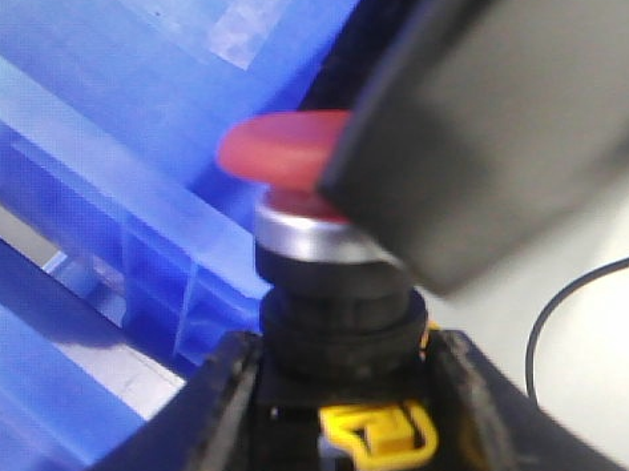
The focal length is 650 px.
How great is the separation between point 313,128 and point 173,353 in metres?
0.23

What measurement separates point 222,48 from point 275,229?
1.138 ft

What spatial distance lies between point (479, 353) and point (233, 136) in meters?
0.05

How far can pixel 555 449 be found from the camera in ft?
0.27

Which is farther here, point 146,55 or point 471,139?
point 146,55

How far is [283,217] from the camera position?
0.10m

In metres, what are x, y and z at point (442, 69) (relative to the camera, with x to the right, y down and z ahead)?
(0.016, -0.021, 0.082)

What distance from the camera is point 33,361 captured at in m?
0.17

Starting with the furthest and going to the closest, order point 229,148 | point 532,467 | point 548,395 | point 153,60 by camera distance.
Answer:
point 548,395 > point 153,60 > point 229,148 > point 532,467

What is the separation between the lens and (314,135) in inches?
4.04

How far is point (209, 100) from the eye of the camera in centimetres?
40.8

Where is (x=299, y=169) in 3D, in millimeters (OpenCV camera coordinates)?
(-2, -10, 100)

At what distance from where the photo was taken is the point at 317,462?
11.0 centimetres

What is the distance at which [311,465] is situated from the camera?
11.1 centimetres

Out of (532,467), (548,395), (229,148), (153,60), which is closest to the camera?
(532,467)

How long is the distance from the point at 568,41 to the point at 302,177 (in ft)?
0.14

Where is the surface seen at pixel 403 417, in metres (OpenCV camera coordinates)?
(0.015, 0.030, 0.109)

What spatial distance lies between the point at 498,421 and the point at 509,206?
0.03 m

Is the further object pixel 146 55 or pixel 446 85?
pixel 146 55

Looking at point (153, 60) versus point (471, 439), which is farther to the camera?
point (153, 60)

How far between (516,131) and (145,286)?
8.09 inches

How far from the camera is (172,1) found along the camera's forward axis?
0.43 m

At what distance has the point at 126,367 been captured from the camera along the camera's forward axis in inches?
12.42
